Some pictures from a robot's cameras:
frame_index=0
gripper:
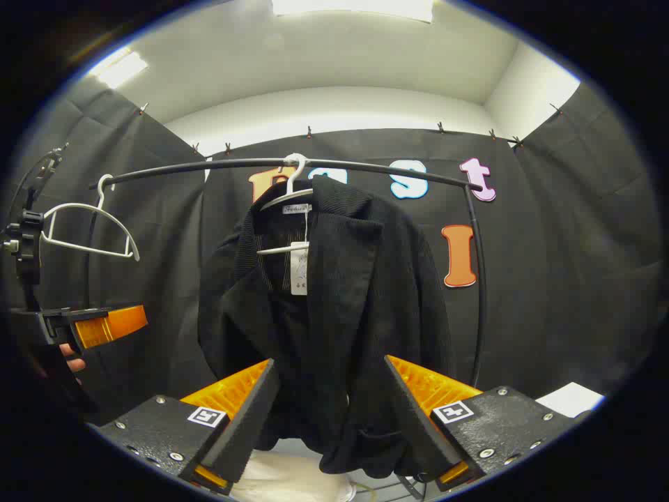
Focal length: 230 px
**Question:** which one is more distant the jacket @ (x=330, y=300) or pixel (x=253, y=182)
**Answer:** pixel (x=253, y=182)

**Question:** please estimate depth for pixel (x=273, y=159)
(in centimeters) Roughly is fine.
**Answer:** approximately 39 cm

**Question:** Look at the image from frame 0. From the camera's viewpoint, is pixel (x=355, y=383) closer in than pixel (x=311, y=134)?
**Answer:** yes

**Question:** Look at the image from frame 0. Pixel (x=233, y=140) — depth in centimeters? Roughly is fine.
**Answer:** approximately 133 cm

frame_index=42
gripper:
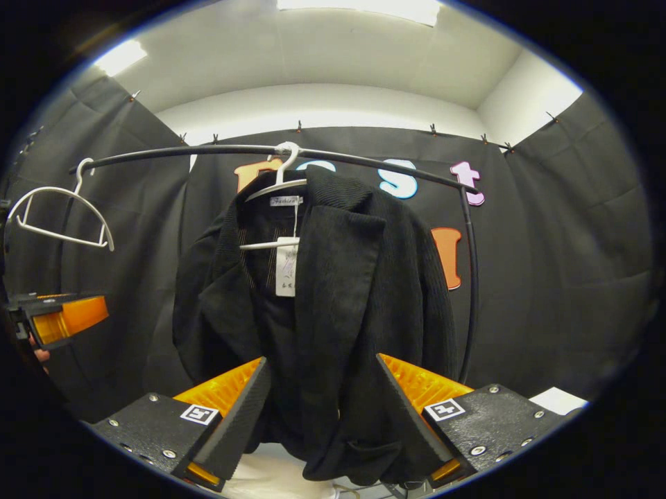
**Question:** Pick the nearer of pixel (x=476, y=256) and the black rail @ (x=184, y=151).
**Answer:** the black rail @ (x=184, y=151)

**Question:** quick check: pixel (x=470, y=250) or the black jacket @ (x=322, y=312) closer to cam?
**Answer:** the black jacket @ (x=322, y=312)

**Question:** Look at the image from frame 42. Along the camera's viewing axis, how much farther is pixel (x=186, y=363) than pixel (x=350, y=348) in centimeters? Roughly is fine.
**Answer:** approximately 8 cm

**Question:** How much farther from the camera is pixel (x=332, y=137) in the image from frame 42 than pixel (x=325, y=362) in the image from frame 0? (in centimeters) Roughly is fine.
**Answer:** 88 cm

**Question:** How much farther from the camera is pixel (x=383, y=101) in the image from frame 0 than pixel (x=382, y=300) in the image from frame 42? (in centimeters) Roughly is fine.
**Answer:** 126 cm

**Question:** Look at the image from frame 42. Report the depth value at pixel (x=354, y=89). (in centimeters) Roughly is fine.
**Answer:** approximately 147 cm

